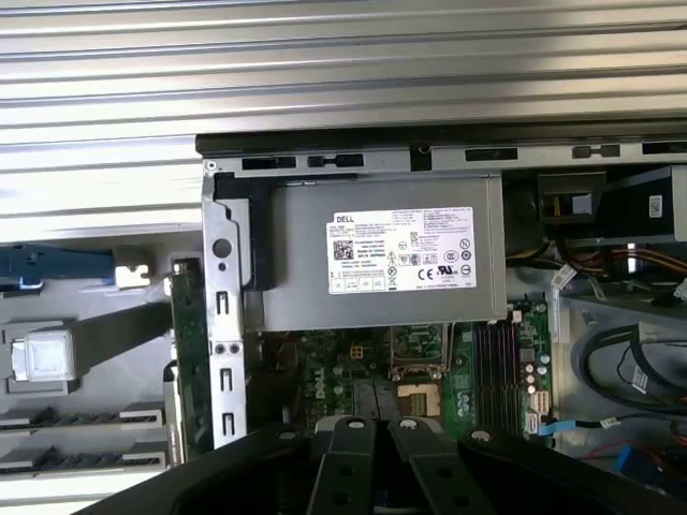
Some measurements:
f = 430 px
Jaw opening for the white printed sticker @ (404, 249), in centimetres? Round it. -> For the white printed sticker @ (404, 249), the width is 4 cm.
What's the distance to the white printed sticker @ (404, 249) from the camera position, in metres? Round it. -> In camera coordinates, the white printed sticker @ (404, 249) has a depth of 0.22 m.
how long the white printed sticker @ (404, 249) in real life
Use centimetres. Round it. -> Based on the photo, the length of the white printed sticker @ (404, 249) is estimated at 8 cm.
